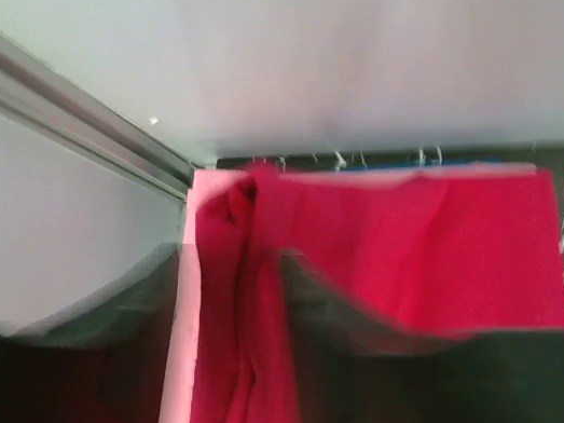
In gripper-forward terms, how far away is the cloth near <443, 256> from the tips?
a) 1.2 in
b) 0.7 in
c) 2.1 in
c
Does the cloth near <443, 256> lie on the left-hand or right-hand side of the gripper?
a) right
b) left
a
